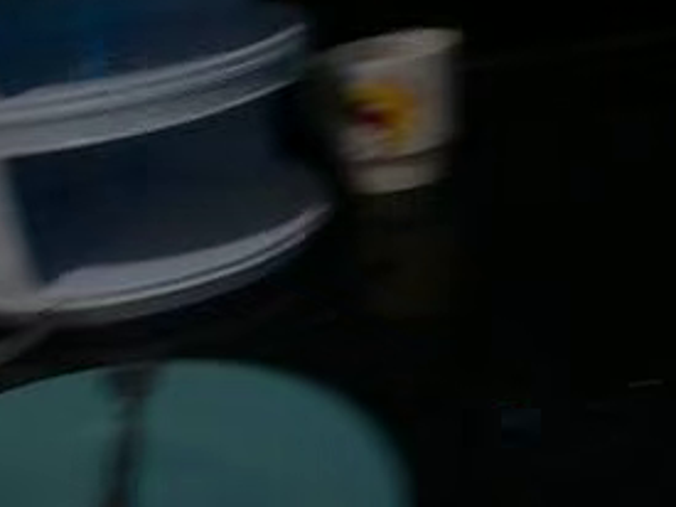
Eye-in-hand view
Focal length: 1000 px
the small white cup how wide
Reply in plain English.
About 2.9 in across.
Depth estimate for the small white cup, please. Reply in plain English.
I'd say 23.1 in.
